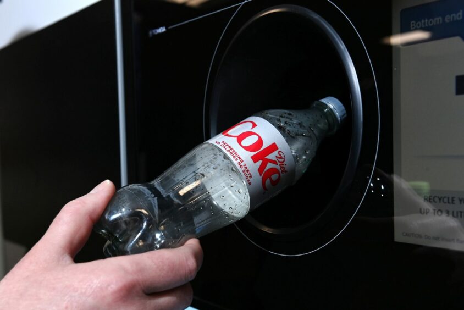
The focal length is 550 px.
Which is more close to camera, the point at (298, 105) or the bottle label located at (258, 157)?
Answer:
bottle label located at (258, 157)
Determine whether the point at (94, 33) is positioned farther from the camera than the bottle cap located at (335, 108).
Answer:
Yes
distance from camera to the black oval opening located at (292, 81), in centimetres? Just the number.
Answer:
54.2
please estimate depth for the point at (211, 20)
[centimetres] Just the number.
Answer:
55.6
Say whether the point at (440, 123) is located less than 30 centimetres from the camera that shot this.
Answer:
No
